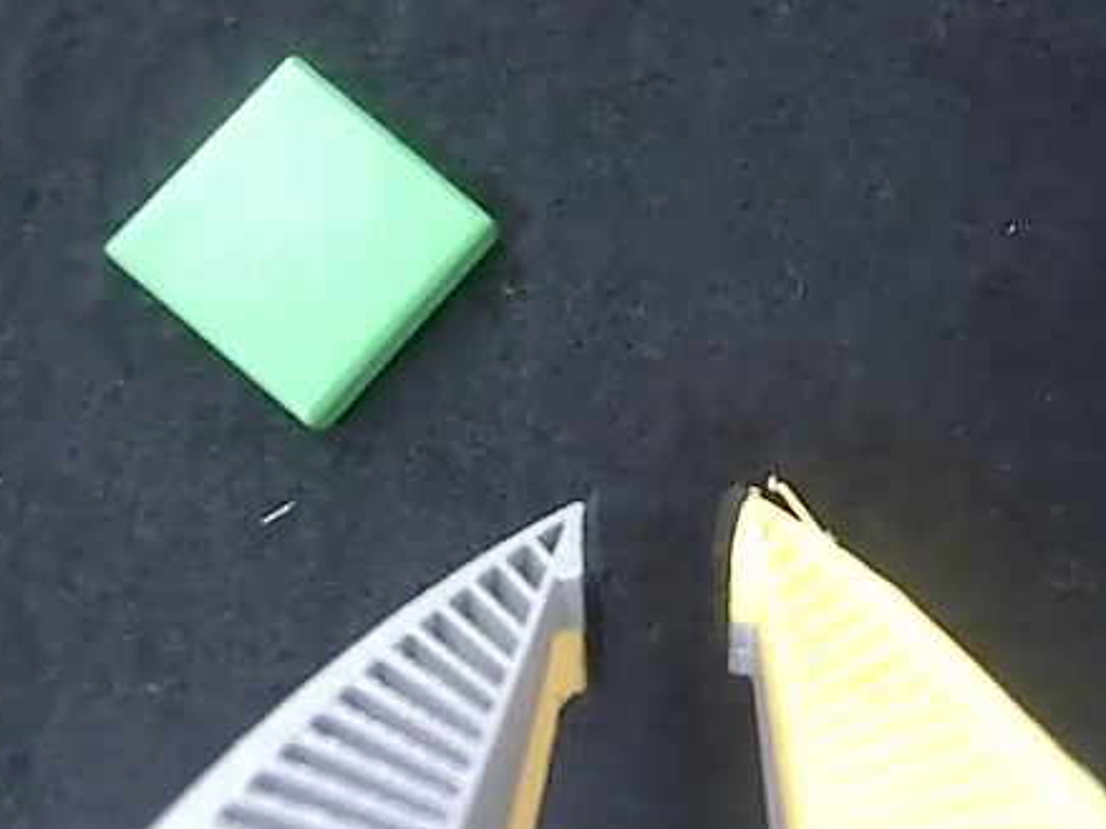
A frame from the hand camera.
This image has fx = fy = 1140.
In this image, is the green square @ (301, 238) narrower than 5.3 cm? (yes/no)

Yes

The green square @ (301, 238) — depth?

Roughly 14.0 cm

